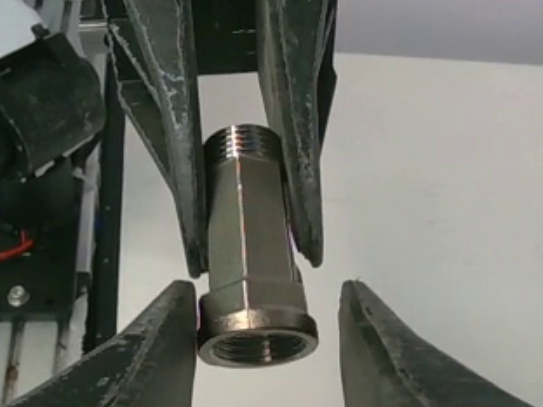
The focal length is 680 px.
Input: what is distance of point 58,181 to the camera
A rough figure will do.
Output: Roughly 48 centimetres.
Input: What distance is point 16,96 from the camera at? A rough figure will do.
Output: Roughly 41 centimetres.
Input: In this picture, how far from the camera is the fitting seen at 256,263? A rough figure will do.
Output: Roughly 14 centimetres.
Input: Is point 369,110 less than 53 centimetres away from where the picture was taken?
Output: No.
